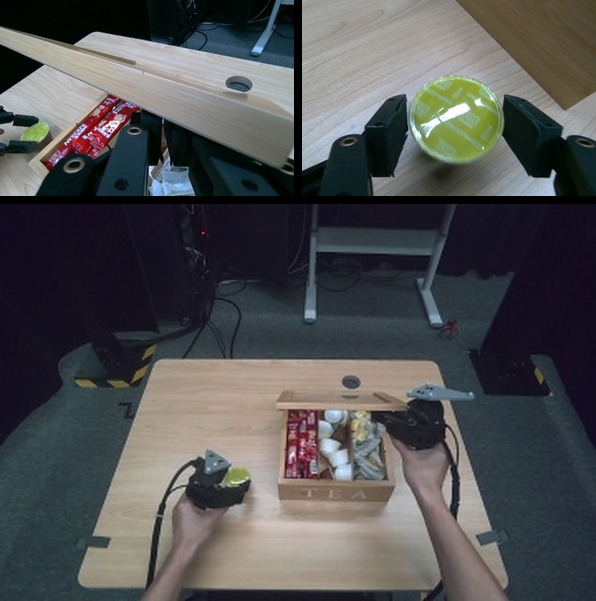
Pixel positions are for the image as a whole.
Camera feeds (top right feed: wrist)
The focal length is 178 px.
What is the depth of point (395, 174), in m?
0.118
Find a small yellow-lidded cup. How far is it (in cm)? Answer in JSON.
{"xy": [455, 118], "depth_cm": 8.4}
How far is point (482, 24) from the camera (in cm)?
18.2
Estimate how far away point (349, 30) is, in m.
0.179
